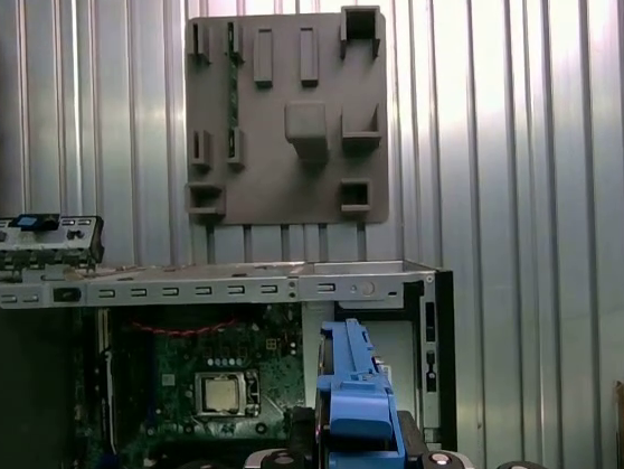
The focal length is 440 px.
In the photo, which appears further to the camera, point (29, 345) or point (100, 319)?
point (100, 319)

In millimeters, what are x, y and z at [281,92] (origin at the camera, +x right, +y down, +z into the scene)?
(-31, -146, 457)

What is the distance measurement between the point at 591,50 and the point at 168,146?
0.454m

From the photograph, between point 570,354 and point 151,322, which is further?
point 570,354

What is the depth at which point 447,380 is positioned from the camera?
0.942 feet

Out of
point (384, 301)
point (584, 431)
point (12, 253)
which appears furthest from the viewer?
point (584, 431)

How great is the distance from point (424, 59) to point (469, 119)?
78 millimetres

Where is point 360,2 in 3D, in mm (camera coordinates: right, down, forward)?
(51, -244, 466)

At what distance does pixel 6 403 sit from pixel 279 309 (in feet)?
0.778

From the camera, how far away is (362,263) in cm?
45.0

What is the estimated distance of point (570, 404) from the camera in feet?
1.461

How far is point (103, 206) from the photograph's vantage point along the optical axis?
47.8 cm

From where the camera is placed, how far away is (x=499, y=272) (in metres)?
0.452

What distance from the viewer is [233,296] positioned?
293 mm

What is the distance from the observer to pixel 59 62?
48.4 centimetres

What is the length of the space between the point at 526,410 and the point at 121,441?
39.8 cm

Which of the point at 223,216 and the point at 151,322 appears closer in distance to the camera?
the point at 151,322

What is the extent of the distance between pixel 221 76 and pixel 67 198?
211 millimetres

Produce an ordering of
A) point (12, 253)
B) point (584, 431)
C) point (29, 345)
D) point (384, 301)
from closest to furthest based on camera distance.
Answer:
point (384, 301) < point (12, 253) < point (29, 345) < point (584, 431)

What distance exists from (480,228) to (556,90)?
0.542ft

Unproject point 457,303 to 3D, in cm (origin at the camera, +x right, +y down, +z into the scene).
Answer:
(15.2, 7.2, 45.3)

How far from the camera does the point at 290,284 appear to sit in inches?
11.44

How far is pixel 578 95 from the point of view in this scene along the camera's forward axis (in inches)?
17.72
